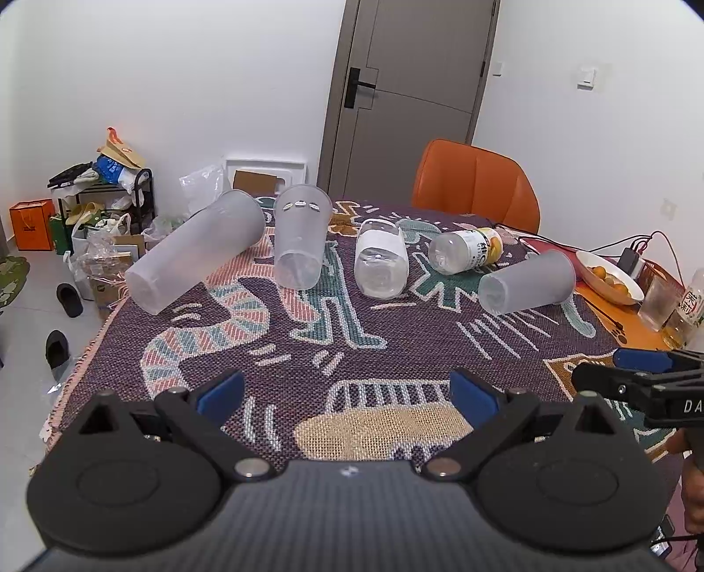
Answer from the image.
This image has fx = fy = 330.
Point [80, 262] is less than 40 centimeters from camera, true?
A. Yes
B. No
B
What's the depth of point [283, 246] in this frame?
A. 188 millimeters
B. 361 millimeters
B
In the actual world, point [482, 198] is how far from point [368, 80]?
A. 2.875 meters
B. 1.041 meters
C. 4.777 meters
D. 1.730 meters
B
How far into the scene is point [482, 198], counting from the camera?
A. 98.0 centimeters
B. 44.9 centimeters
A
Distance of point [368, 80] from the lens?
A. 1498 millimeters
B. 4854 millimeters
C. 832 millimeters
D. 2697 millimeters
A
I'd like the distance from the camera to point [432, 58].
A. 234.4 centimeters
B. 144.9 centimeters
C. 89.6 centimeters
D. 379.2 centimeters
B
